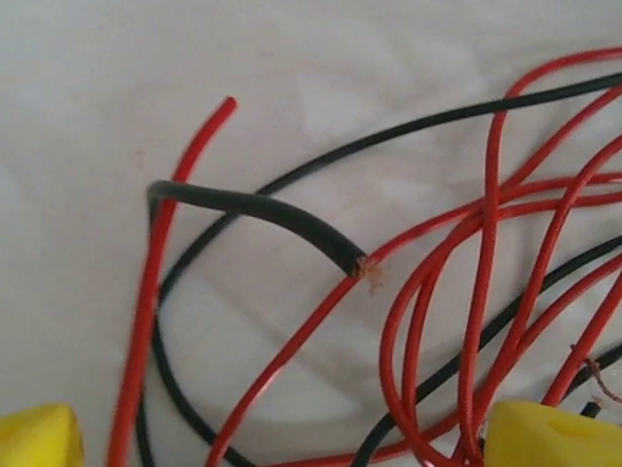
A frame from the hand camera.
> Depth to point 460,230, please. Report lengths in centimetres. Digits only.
15.9
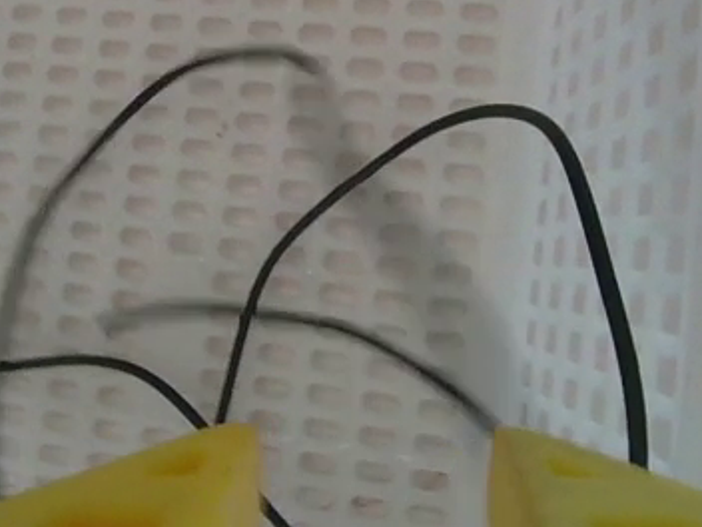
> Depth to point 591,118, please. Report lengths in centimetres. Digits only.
17.2
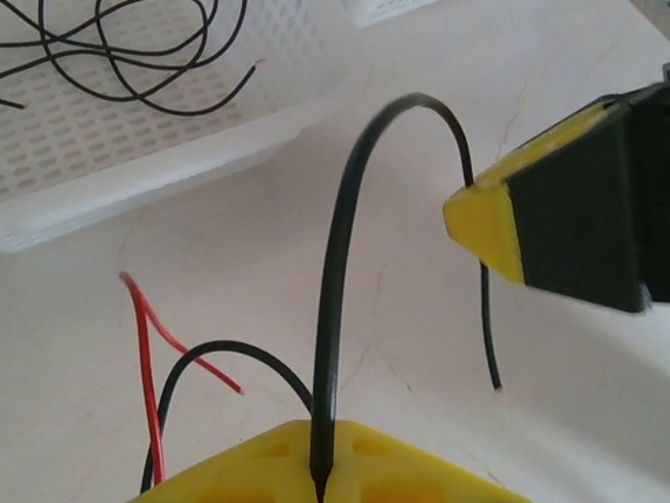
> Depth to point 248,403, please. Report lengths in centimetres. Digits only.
31.3
